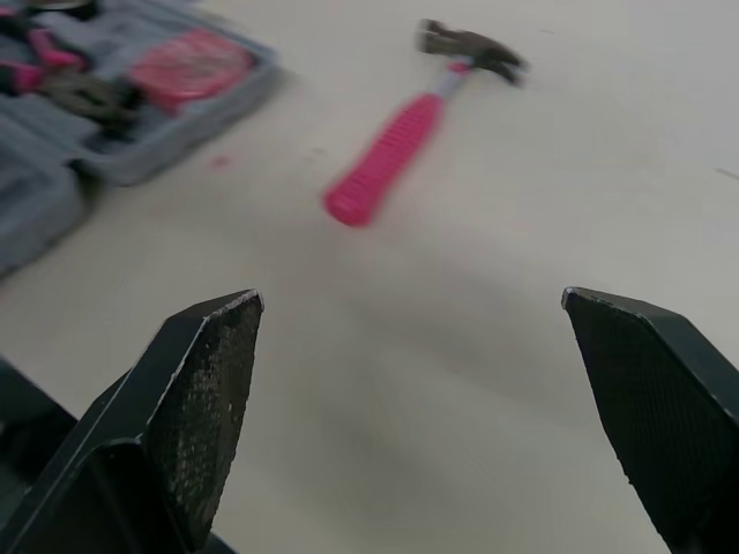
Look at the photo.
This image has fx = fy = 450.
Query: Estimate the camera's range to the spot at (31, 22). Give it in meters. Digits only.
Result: 0.277
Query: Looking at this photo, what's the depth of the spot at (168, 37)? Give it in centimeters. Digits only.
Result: 28.2
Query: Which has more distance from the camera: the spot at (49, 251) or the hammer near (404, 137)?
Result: hammer near (404, 137)
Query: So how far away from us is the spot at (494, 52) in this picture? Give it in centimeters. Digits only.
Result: 28.3
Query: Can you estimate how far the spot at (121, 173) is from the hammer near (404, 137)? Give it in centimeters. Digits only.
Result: 13.8
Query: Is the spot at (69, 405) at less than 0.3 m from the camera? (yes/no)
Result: yes
